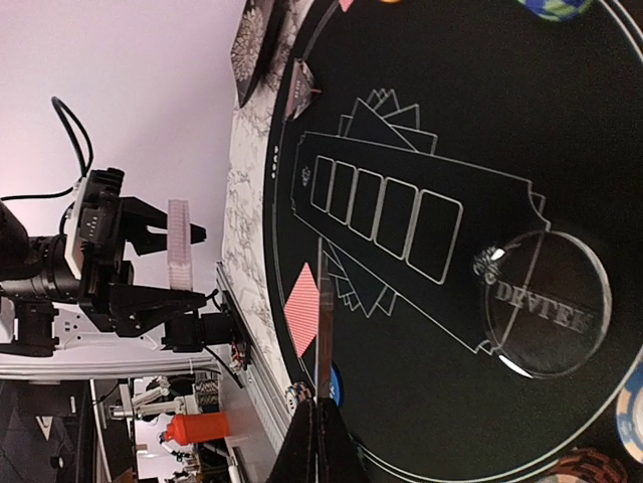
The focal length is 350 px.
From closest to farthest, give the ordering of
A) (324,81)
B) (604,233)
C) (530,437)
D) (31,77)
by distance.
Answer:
(604,233)
(530,437)
(324,81)
(31,77)

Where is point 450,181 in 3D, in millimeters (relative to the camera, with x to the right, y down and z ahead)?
(72, -30, 170)

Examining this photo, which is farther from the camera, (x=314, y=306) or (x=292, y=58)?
(x=292, y=58)

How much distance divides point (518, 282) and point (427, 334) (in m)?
0.070

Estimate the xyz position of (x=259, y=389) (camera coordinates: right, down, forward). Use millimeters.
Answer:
(-85, 241, 513)

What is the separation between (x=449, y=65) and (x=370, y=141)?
8.4cm

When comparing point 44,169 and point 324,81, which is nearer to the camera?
point 324,81

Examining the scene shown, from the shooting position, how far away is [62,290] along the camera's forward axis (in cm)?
23.7

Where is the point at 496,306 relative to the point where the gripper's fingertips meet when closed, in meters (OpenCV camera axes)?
(0.083, -0.021, 0.049)

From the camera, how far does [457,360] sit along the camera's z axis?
0.540 ft

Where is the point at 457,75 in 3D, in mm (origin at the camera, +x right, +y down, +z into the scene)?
(77, -86, 160)

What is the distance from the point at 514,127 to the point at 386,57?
0.385ft

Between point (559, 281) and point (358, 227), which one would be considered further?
point (358, 227)

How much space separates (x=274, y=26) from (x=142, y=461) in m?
4.242

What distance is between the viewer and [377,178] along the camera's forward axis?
0.755 ft

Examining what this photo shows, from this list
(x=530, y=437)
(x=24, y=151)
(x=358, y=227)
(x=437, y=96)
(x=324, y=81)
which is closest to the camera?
(x=530, y=437)

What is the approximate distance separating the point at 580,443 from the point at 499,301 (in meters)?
0.076

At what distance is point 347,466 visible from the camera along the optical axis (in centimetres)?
6.1

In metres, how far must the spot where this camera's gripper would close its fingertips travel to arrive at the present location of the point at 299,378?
0.281

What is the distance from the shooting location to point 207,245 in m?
0.799

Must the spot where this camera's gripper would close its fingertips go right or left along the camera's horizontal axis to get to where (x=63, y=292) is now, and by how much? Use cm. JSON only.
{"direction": "left", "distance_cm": 21.2}

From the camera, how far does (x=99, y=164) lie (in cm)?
63.3

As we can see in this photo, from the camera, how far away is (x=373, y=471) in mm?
227

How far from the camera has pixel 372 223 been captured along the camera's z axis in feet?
0.777

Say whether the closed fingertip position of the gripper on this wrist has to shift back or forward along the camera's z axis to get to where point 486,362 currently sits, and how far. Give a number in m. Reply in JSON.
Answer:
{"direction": "forward", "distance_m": 0.054}

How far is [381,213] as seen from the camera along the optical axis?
0.228 m

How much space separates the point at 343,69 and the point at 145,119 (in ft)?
1.762
